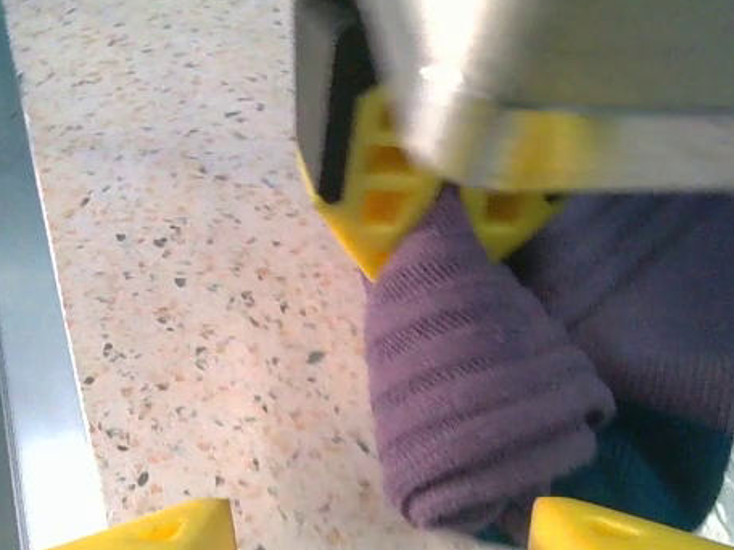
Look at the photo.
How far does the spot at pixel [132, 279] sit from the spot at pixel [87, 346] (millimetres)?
24

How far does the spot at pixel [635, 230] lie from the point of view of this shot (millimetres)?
181

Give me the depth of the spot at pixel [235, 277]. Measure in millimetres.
189

